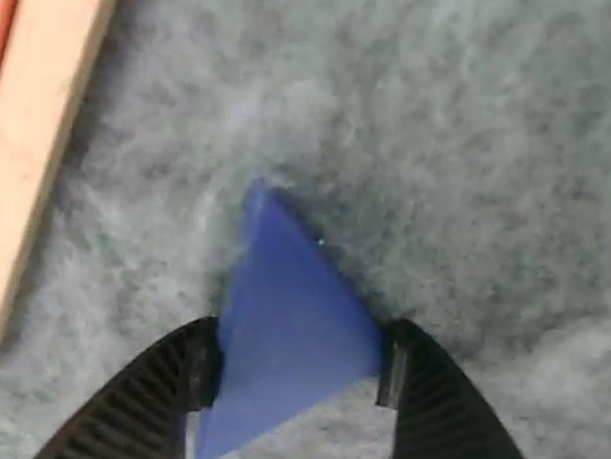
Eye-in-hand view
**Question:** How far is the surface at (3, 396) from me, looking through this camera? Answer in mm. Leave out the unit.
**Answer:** 128

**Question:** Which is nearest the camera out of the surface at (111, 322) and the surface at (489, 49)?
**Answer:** surface at (489, 49)

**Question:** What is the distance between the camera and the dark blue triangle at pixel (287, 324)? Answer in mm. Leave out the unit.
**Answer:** 106

